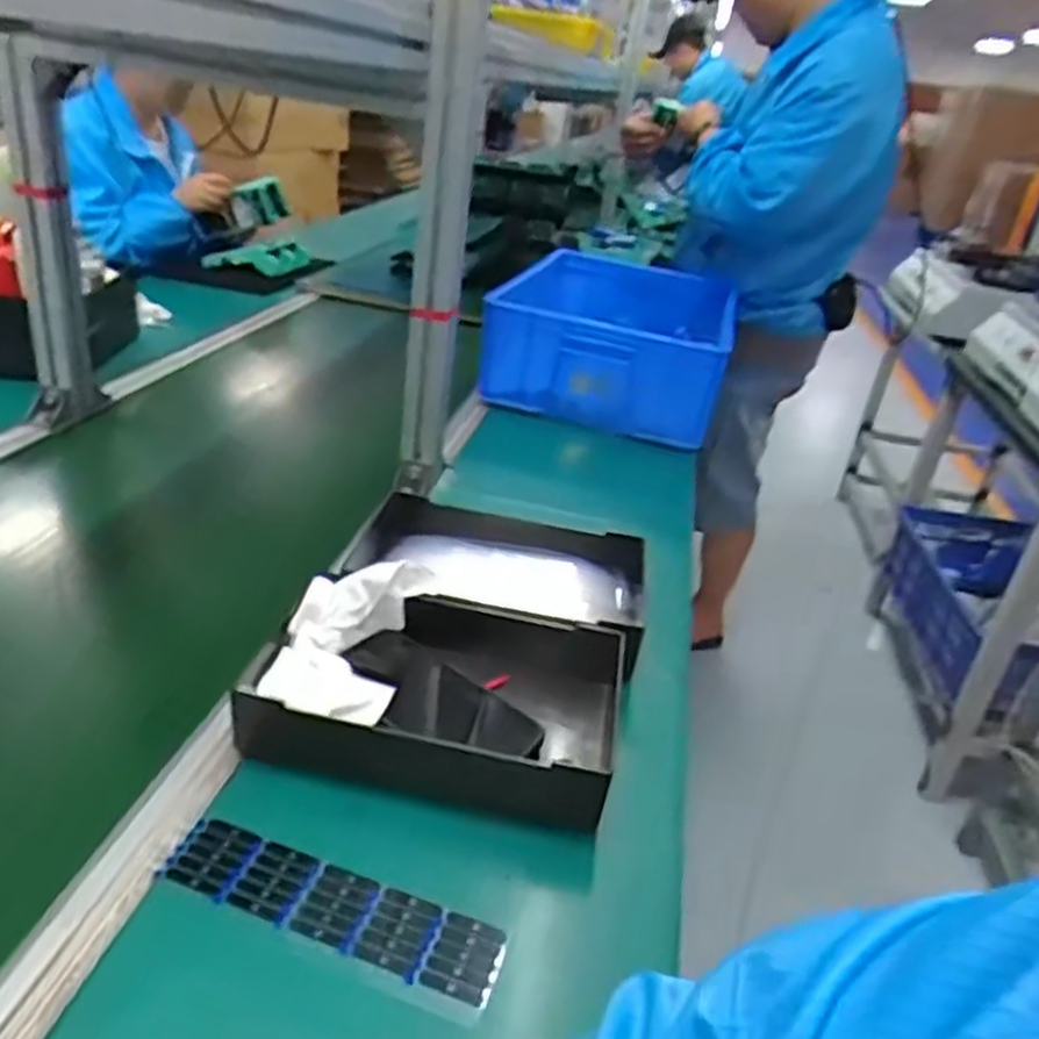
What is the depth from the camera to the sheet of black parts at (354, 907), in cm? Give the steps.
Opposite edges: (179, 843), (498, 981)
True size across the line of sight ≈ 19.6 cm
Apparent size = √((498 − 179)² + (981 − 843)²) = 348 px
Focal length ≈ 840 px
Depth = focal length × true size ÷ apparent size = 840 × 19.6 ÷ 348 = 47.3 cm
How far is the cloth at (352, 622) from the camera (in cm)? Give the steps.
Opposite edges: (385, 561), (326, 718)
True size across the line of sight ≈ 12.5 cm
Apparent size = √((385 − 326)² + (718 − 561)²) = 168 px
Depth = focal length × true size ÷ apparent size = 840 × 12.5 ÷ 168 = 62.5 cm
